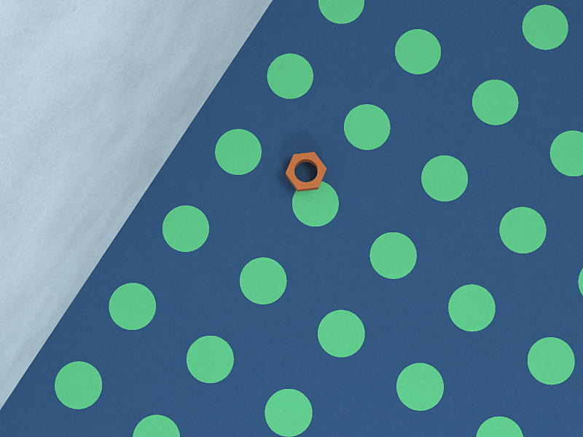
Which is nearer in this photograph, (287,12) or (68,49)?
(68,49)

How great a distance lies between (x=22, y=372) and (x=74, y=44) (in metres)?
0.19

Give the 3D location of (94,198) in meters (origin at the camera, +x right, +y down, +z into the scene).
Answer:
(-0.060, -0.006, 0.327)

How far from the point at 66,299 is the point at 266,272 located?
0.234ft

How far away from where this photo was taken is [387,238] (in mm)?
392

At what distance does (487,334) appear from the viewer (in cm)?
38.9

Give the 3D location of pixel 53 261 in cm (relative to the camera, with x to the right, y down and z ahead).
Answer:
(-7.2, 1.3, 32.7)

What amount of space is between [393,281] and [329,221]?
3.2cm

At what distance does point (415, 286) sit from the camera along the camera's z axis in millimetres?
391

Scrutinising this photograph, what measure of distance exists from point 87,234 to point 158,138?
0.04 m

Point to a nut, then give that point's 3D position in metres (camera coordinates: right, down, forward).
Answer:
[308,159], at (0.006, -0.021, 0.388)

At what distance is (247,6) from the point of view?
0.37m

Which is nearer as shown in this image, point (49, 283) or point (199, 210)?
point (49, 283)

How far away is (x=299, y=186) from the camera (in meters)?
0.39

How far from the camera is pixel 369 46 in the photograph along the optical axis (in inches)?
15.71

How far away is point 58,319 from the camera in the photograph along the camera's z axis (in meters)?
0.39

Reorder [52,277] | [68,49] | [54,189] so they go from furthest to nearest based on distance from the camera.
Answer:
1. [52,277]
2. [54,189]
3. [68,49]

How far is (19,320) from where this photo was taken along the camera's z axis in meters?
0.33
